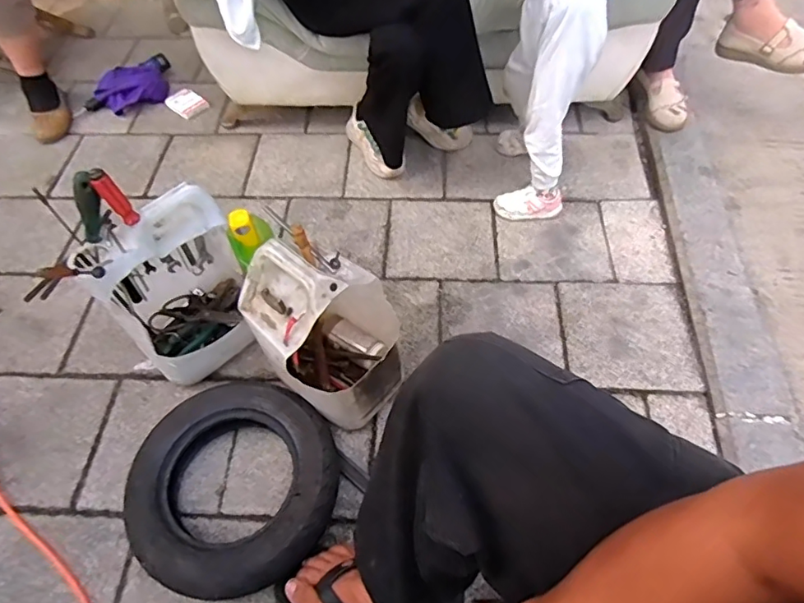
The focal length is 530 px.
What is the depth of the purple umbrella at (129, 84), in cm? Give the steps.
Edge pixels: (76, 114), (168, 84)
Actual size ≈ 28.0 cm
Size in the image = √((168 - 76)² + (114 - 84)²) = 97 px
Depth = focal length × actual size / size in the image = 530 × 28.0 / 97 = 153.0 cm
